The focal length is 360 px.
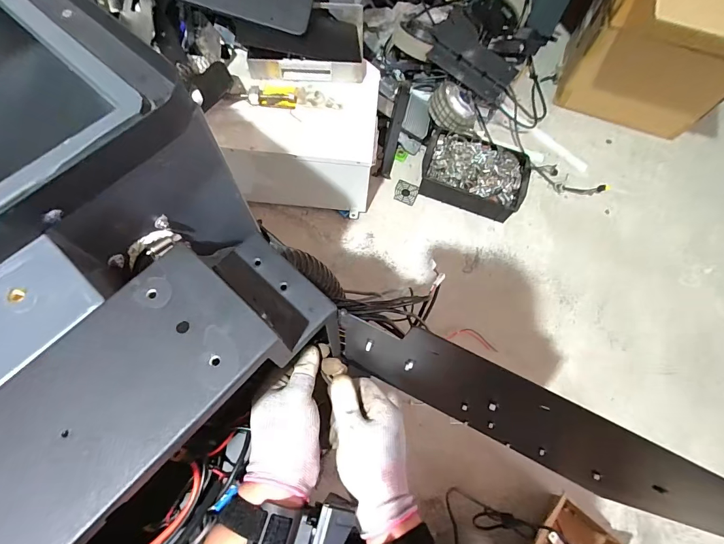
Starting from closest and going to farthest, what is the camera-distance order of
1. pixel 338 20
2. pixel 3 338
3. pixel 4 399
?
pixel 4 399 → pixel 3 338 → pixel 338 20

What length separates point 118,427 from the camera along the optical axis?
166 mm

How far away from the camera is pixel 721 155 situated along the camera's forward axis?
35.38 inches

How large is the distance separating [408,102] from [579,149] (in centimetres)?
47.2

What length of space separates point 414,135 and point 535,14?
0.473 meters

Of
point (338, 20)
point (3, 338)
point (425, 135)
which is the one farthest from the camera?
point (425, 135)

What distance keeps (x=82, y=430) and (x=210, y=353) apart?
6.3cm

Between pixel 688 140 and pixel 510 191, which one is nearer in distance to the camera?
pixel 510 191

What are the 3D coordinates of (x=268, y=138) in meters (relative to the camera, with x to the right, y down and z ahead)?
(-0.186, -0.263, 0.720)

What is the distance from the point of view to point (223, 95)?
70.4 centimetres

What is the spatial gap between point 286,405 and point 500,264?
664 millimetres

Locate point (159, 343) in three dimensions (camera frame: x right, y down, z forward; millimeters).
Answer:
(-100, 35, 180)

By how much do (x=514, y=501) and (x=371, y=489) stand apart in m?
0.531

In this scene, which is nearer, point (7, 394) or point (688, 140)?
point (7, 394)

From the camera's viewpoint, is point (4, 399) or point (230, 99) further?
point (230, 99)

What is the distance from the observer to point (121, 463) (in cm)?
16.0

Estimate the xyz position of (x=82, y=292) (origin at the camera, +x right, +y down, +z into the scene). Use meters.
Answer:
(-0.156, 0.011, 0.202)

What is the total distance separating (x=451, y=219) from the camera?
0.893m

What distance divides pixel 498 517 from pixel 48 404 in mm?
679

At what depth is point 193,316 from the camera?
18.5 centimetres

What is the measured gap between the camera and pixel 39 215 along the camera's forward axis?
0.666ft

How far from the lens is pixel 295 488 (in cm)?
30.8

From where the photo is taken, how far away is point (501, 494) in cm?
71.1
